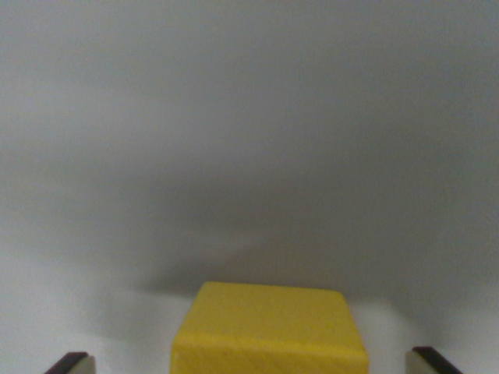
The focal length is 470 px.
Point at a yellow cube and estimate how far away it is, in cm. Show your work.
Pixel: (242, 329)
Endpoints: (181, 328), (355, 328)
Span in pixels = 355 − 181 = 174 px
True span ≈ 4.8 cm
Depth = focal length × true span ÷ span in pixels = 470 × 4.8 ÷ 174 = 13.0 cm
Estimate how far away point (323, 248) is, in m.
0.154
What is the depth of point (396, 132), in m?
0.147
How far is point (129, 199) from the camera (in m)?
0.155
